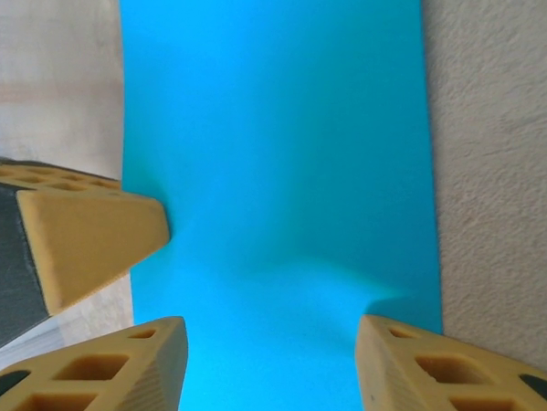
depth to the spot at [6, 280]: 97 millimetres.
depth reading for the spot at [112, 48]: 160 millimetres.
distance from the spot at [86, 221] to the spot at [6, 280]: 25 millimetres.
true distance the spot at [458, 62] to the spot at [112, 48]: 150 millimetres.
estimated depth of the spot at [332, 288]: 96 millimetres.
